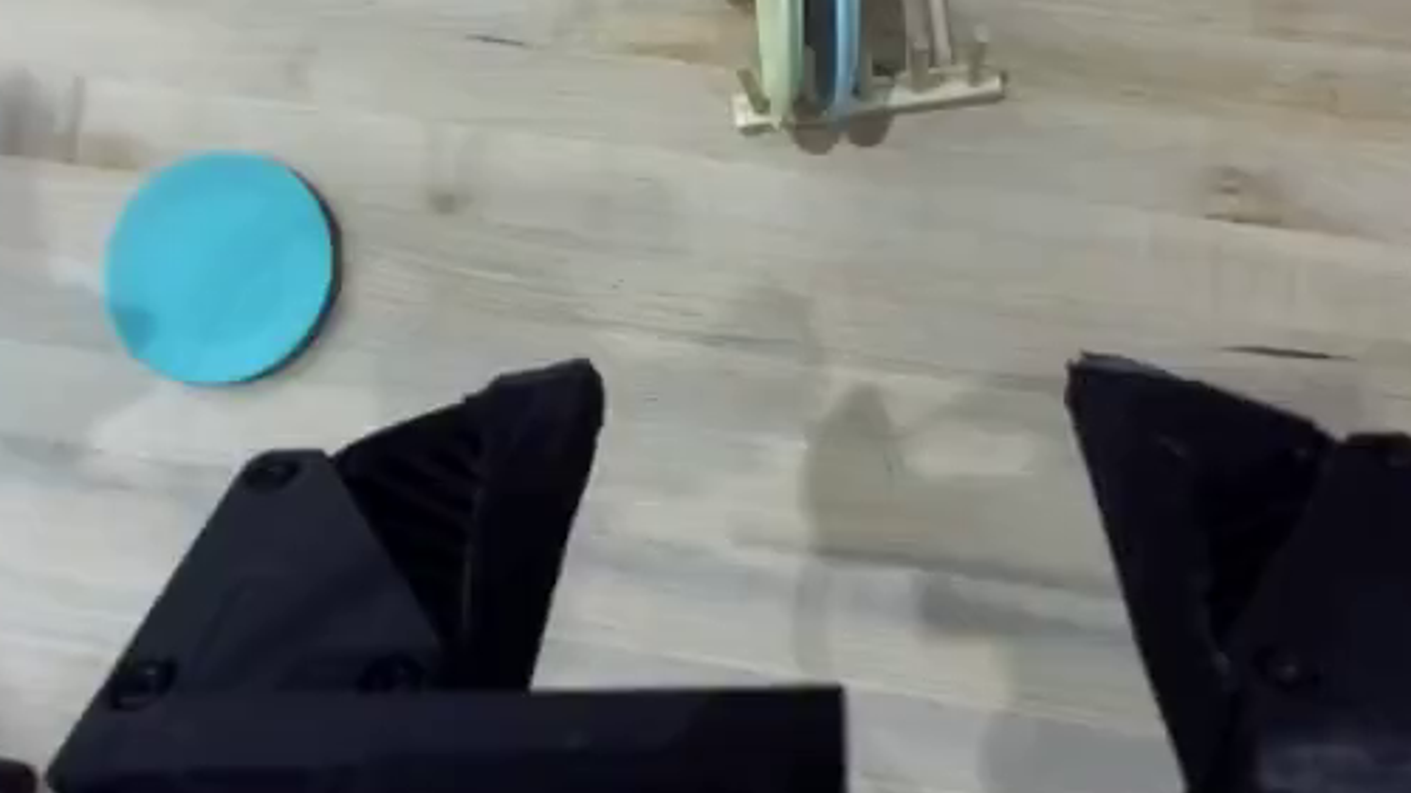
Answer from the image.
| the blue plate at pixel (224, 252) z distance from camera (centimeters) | 50.8 |
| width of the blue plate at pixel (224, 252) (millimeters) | 117 |
